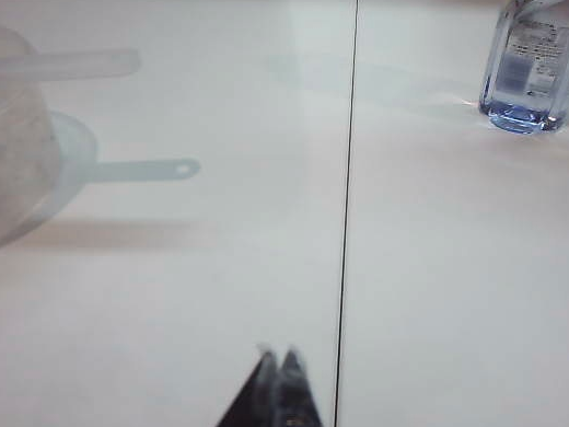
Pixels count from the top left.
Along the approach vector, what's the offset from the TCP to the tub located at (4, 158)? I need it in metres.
0.161 m forward.

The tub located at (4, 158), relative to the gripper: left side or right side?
Left for the tub located at (4, 158).

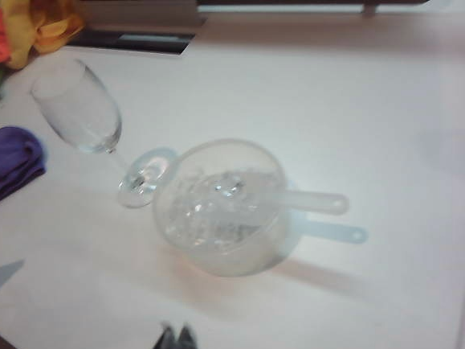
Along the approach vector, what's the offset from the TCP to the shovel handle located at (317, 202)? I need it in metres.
0.287 m forward.

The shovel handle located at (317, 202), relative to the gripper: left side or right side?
Right for the shovel handle located at (317, 202).

